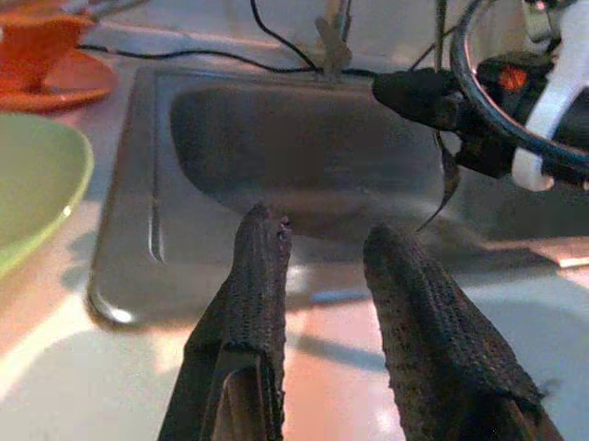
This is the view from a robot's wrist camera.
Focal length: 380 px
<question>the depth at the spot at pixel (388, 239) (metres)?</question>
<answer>0.091</answer>
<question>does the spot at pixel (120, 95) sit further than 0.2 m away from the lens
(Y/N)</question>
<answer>Y</answer>
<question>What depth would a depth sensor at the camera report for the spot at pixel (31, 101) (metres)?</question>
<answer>0.262</answer>
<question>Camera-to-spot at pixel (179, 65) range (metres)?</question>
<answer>0.438</answer>
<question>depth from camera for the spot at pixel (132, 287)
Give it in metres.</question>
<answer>0.140</answer>
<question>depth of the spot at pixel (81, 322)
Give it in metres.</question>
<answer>0.127</answer>
